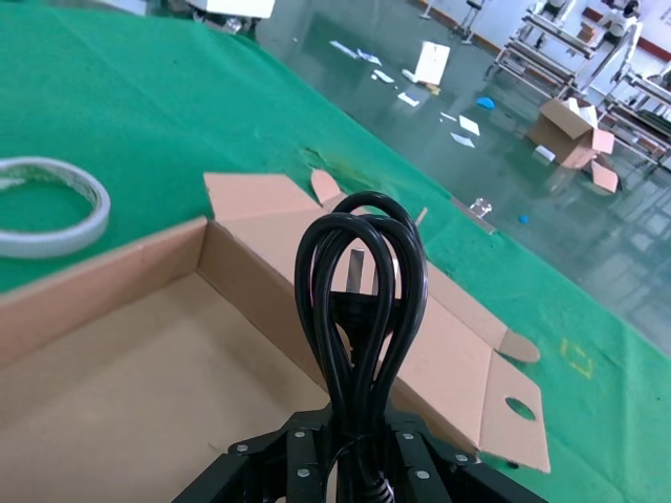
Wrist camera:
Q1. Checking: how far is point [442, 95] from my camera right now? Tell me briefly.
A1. About 152.6 in from the camera.

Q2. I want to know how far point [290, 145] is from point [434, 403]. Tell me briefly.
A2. I'd say 14.5 in.

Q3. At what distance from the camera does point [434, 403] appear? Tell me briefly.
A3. Somewhere near 10.2 in.

